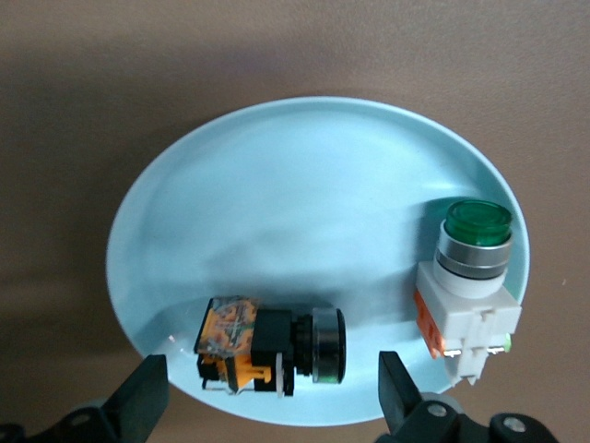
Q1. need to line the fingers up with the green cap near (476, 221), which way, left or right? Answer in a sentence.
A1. Relative to the end effector, the green cap near (476, 221) falls on the right.

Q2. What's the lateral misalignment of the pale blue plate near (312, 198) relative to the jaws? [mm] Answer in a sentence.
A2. Relative to the jaws, the side-to-side position of the pale blue plate near (312, 198) is 16 millimetres right.

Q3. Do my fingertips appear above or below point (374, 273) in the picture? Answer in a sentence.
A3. The fingertips appear below point (374, 273) in the picture.

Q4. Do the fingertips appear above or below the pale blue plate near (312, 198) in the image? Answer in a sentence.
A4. In the image, the fingertips are below the pale blue plate near (312, 198).

